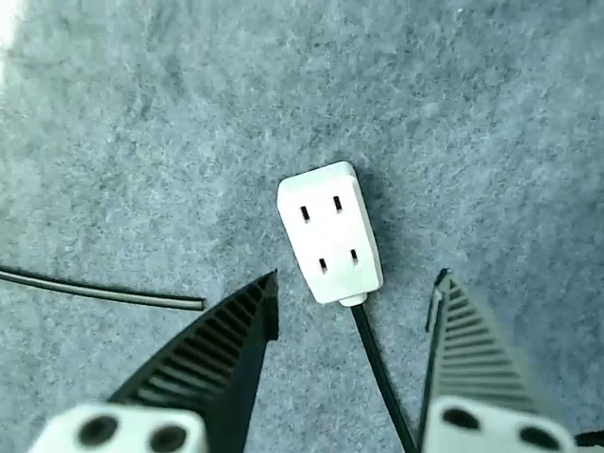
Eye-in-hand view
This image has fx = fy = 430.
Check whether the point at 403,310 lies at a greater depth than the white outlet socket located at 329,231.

Yes

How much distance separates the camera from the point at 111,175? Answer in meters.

0.174 m

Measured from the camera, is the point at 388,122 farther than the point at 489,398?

Yes

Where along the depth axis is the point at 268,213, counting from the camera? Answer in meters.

0.173 m

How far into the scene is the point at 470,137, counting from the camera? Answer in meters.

0.156 m

